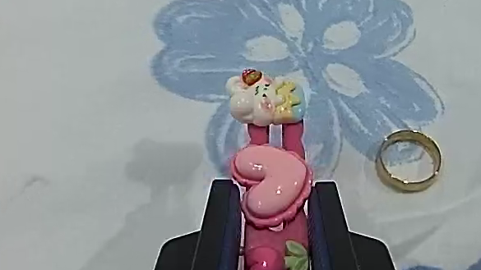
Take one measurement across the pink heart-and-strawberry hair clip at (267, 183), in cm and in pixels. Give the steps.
Real span ≈ 1.7 cm
Endpoints: (241, 186), (312, 178)
Span in the image = √((312 − 241)² + (186 − 178)²) = 71 px
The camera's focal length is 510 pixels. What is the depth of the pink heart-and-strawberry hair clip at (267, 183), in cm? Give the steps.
Depth = focal length × real span / span in the image = 510 × 1.7 / 71 = 12.2 cm
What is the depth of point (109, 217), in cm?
14.3
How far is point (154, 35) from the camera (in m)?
0.183
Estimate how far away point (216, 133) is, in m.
0.168
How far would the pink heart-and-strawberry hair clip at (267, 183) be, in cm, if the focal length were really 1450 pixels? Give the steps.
Depth = focal length × real span / span in the image = 1450 × 1.7 / 71 = 34.7 cm
